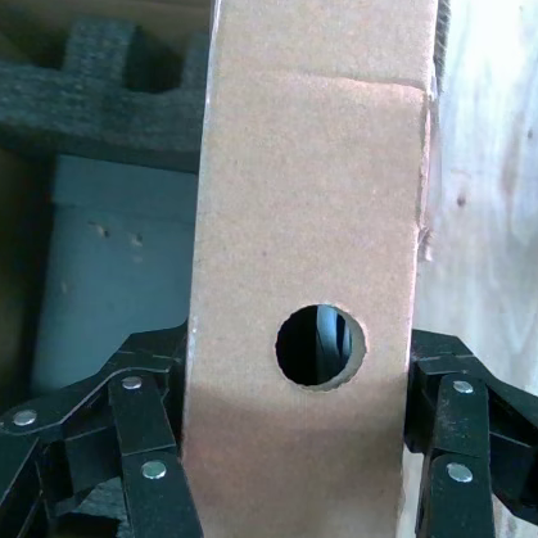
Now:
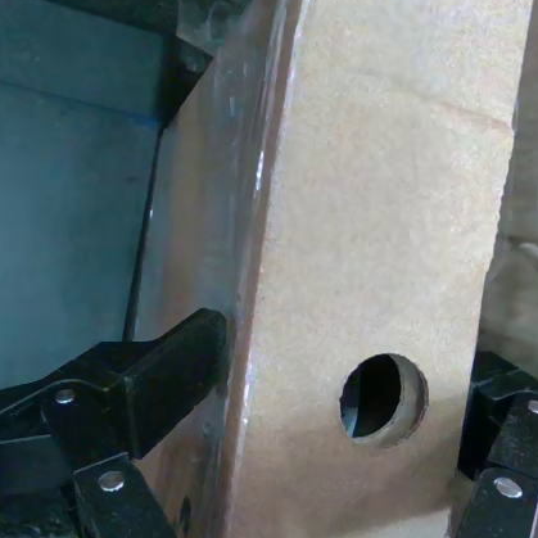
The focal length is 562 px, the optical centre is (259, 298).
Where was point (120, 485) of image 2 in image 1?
on the gripper
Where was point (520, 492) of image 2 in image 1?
on the gripper
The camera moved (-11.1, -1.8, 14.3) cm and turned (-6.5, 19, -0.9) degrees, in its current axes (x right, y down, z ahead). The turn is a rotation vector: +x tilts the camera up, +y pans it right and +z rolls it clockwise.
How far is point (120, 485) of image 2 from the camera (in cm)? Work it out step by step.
Match in image 1: it moves with the camera, so can't triangulate
Depth by eye ≈ 8.3 cm
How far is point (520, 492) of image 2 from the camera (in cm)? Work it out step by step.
Match in image 1: it moves with the camera, so can't triangulate
Depth by eye ≈ 8.6 cm
